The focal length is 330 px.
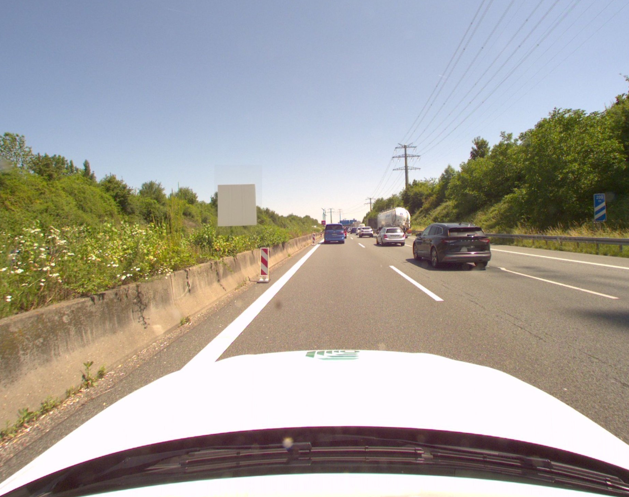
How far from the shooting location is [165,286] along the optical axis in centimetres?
534

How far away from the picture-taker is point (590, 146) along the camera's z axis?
68.3 ft

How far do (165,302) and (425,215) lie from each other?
6709 centimetres

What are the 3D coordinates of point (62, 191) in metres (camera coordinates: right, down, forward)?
(-24.79, -5.68, 33.55)

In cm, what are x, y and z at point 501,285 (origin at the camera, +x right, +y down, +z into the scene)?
(464, 88, 809)

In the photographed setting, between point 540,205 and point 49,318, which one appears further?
point 540,205

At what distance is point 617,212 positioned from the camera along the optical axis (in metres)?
18.9

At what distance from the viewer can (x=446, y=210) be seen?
51.7 metres

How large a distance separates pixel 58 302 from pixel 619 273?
515 inches

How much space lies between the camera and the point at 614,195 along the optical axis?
71.2 ft

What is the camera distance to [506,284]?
817 cm

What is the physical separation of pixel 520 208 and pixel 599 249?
10328 millimetres

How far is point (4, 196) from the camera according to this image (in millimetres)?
27696

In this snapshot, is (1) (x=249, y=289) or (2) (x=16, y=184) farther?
(2) (x=16, y=184)

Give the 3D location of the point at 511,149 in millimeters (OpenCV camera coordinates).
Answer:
(23205, -11529, 37202)

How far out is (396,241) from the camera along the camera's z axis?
24374mm

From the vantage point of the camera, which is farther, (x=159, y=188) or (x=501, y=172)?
(x=159, y=188)

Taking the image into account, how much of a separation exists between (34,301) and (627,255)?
19.4 metres

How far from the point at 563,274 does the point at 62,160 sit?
56624 mm

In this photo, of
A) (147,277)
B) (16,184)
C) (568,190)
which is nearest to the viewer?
(147,277)

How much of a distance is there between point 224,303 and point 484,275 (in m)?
7.51

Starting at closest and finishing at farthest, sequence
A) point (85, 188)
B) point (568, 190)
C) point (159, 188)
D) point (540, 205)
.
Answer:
point (568, 190) < point (540, 205) < point (85, 188) < point (159, 188)

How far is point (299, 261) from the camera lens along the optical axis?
1499cm
